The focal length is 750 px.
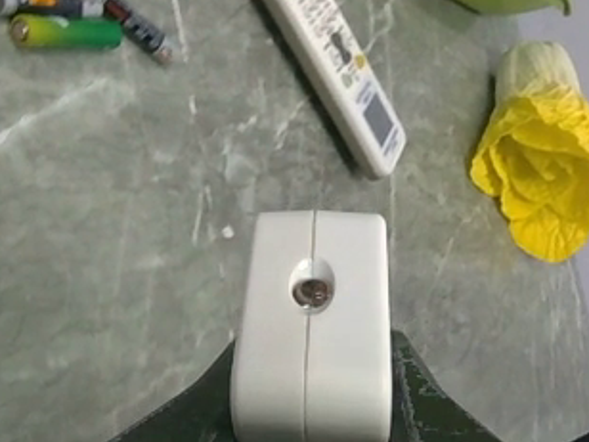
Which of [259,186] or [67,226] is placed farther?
[259,186]

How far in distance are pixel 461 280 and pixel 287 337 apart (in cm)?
44.8

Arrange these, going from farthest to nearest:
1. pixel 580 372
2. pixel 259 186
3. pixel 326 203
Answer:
pixel 580 372 > pixel 326 203 > pixel 259 186

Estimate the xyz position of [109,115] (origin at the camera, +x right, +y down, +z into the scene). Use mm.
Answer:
(-68, -39, 289)

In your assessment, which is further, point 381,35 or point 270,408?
point 381,35

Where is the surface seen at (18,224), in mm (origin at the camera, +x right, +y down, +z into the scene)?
(-86, 2, 243)

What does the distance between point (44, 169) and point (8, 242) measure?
0.101 ft

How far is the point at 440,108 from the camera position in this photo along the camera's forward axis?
581 mm

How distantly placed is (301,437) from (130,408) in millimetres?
183

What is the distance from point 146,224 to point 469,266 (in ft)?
1.026

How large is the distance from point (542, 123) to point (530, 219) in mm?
100

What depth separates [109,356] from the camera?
0.842 ft

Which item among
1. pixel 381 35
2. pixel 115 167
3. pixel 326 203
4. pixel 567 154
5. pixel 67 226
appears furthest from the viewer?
pixel 567 154

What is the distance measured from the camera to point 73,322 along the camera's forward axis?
0.818 ft

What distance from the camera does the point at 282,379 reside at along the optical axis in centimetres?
8.8

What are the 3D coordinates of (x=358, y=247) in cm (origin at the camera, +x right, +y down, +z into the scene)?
(0.9, 0.4, 10.1)

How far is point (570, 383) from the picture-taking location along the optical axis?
671 millimetres

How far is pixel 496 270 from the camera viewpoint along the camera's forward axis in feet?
1.930

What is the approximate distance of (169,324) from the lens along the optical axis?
28.3 cm

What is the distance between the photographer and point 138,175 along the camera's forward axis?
29.2 cm

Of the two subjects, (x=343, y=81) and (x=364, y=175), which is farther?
(x=364, y=175)

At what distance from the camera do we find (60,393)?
0.780 ft
